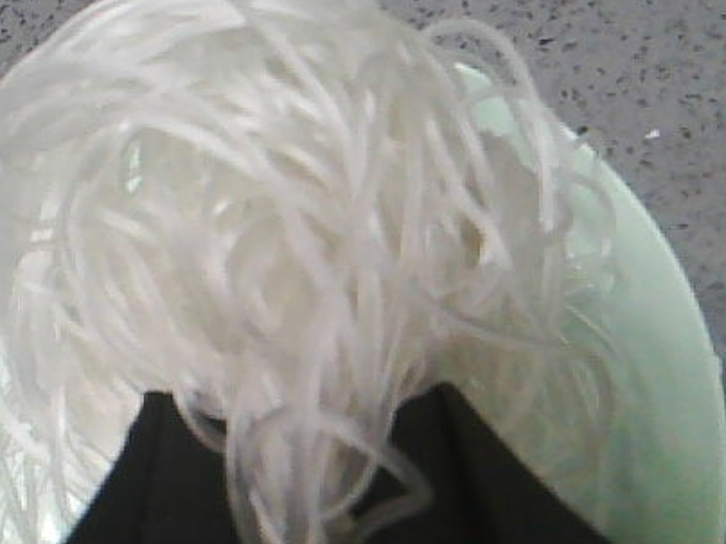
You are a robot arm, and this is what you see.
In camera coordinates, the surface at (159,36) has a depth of 5.1 in.
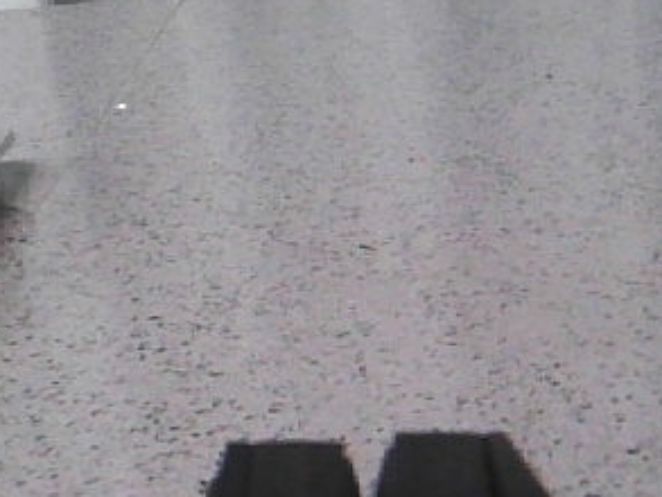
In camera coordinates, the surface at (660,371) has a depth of 11.2 in.
